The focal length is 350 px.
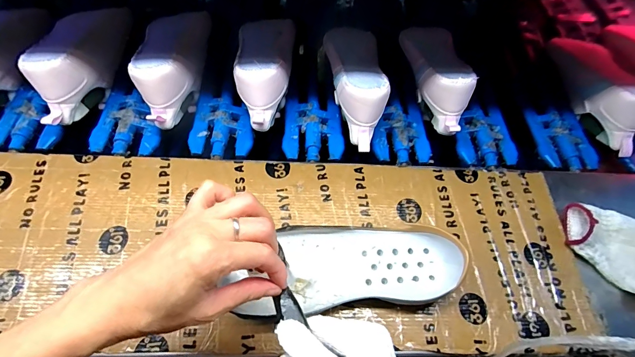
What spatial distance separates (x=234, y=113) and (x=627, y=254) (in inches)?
22.01

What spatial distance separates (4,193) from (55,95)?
14.1cm

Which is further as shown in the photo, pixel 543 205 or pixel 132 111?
pixel 132 111

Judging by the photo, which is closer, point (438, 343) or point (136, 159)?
point (438, 343)

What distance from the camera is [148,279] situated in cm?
22.0

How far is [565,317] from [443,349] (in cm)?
15.3

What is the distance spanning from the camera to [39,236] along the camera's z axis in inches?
15.34

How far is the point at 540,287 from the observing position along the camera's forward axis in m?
0.413

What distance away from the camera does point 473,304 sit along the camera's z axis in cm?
39.7

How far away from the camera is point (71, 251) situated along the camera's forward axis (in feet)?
1.258

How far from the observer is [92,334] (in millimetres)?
215

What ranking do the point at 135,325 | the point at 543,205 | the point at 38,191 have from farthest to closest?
the point at 543,205 → the point at 38,191 → the point at 135,325

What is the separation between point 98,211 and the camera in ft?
1.339

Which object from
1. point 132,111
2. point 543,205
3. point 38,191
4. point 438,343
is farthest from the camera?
point 132,111

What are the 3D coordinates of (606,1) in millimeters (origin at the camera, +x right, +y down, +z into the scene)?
(637, -390, 762)

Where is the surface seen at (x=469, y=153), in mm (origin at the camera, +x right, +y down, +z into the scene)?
(240, -40, 547)

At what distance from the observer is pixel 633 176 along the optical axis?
50.4 cm

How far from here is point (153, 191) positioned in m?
0.425

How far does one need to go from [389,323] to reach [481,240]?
162 mm

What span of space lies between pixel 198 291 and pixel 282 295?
0.076 m

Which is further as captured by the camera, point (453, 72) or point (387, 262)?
point (453, 72)

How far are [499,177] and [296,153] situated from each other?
0.288 meters

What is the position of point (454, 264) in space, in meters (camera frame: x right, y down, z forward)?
(0.153, 0.096, 0.386)
